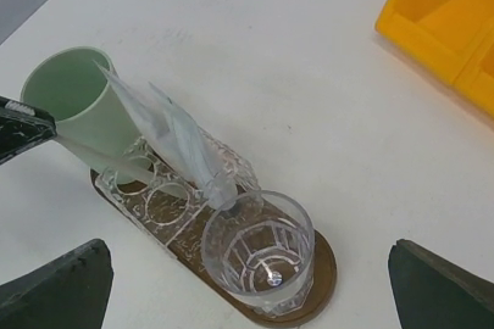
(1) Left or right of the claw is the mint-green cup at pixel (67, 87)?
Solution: left
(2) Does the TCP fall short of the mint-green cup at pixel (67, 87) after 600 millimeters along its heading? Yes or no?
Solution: no
